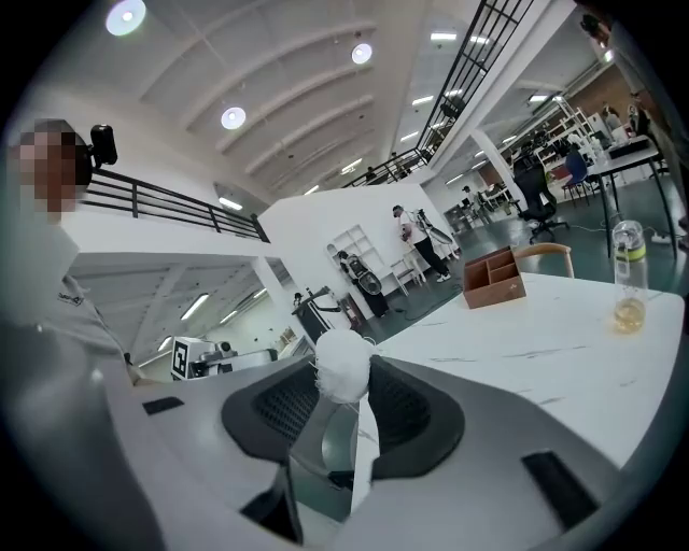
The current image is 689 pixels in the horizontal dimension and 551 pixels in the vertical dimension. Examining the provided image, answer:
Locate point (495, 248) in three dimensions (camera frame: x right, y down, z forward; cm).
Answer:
(273.6, -56.7, 234.9)

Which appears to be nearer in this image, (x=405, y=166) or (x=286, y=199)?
(x=286, y=199)

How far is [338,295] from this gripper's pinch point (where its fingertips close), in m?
3.634

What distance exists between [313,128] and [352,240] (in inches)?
185.84

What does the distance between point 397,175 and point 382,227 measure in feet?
10.540

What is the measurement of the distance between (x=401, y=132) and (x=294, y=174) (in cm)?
537.2

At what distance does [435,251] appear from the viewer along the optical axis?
3.524m

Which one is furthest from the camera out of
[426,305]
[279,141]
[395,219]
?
[279,141]

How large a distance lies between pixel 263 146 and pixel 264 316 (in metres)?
6.786

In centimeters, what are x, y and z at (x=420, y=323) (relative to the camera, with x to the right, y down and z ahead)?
(30.2, 18.2, 62.2)

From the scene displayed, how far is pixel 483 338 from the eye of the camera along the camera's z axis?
1.101ft

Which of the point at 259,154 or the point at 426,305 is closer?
the point at 426,305

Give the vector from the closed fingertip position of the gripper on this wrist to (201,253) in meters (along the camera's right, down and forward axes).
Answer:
(-1.885, -0.388, 1.606)

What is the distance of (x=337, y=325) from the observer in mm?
2607

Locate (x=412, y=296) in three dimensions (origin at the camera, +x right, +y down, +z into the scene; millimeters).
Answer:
(1279, 339, 3005)

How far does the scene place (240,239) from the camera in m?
2.683

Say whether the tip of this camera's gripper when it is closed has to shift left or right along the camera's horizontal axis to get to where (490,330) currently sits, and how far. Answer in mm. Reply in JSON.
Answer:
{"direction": "right", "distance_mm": 389}

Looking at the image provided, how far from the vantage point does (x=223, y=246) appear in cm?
217.8

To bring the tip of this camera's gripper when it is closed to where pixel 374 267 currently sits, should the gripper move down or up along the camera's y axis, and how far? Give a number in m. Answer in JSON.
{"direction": "up", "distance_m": 0.311}

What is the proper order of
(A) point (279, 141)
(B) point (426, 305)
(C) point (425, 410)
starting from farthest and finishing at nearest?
(A) point (279, 141) > (B) point (426, 305) > (C) point (425, 410)

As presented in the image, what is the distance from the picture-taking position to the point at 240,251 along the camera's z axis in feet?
8.379

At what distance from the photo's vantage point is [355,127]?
529.7 centimetres

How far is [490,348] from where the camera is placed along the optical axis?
29.6 centimetres

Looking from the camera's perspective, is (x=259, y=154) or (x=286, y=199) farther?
(x=259, y=154)

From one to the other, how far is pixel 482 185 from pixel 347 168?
6760 mm

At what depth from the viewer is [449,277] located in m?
2.682

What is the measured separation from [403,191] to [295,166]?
16.110 feet
